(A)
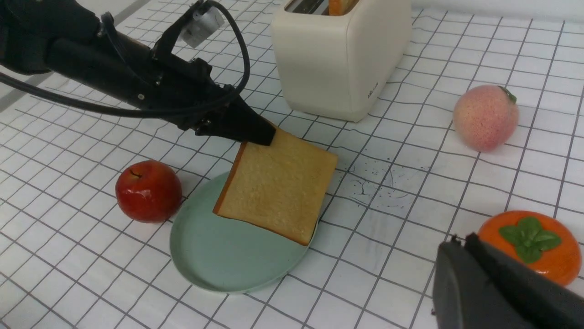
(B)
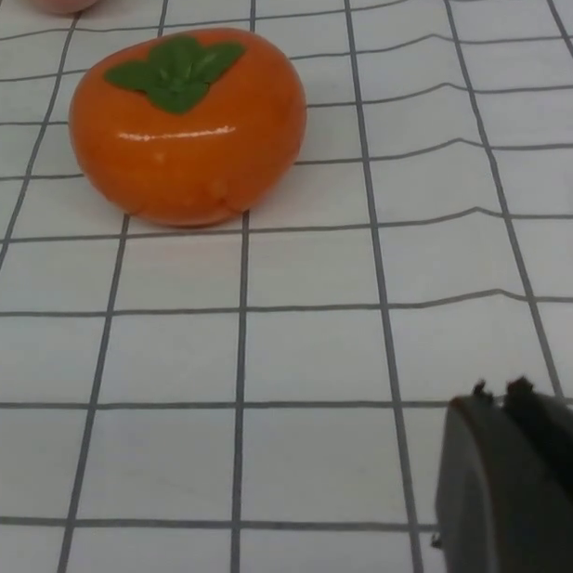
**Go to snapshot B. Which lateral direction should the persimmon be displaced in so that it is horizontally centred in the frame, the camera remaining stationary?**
right

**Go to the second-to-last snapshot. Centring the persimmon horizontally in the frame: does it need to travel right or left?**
left

